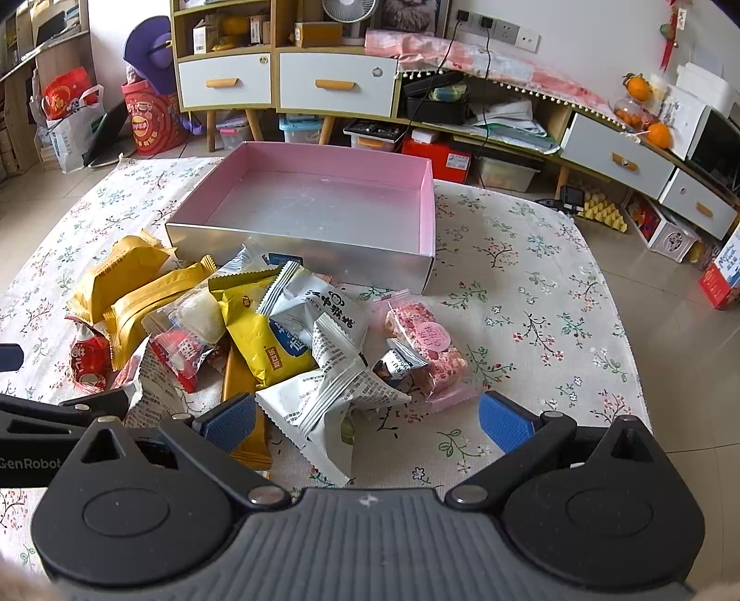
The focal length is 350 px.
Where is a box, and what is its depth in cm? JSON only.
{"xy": [353, 213], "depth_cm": 37.4}
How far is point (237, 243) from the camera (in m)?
0.285
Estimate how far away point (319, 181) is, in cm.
41.3
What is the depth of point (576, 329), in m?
0.300
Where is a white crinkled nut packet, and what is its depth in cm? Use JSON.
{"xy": [309, 405], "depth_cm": 18.3}
